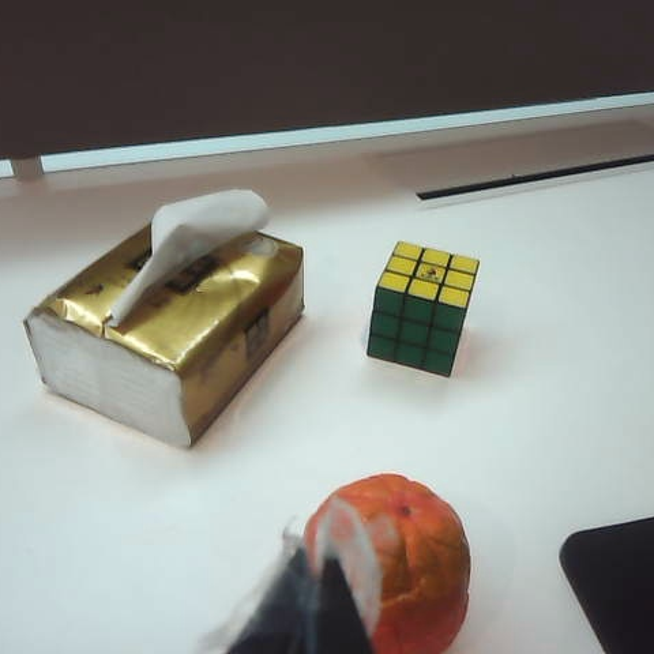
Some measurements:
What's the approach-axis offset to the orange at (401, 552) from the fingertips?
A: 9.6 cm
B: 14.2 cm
A
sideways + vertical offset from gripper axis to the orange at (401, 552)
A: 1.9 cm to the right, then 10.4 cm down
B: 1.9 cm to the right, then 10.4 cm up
A
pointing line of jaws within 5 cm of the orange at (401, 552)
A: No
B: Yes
A
